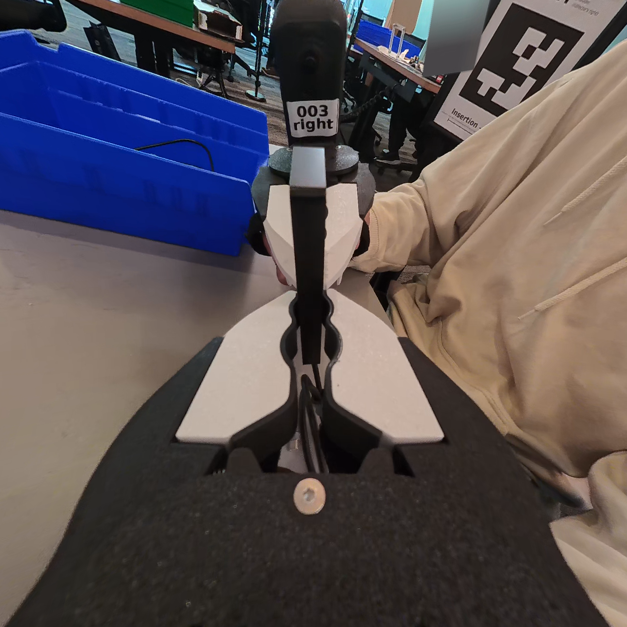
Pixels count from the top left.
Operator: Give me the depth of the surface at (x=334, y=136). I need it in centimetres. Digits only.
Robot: 22.2
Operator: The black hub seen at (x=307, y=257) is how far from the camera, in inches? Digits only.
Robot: 3.6
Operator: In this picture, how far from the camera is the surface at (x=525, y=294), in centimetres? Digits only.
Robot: 34.6
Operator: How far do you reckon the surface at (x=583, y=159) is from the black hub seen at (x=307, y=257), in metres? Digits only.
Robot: 0.400
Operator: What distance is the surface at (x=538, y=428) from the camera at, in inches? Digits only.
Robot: 13.7
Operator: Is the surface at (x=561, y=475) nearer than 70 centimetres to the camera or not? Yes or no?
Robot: yes
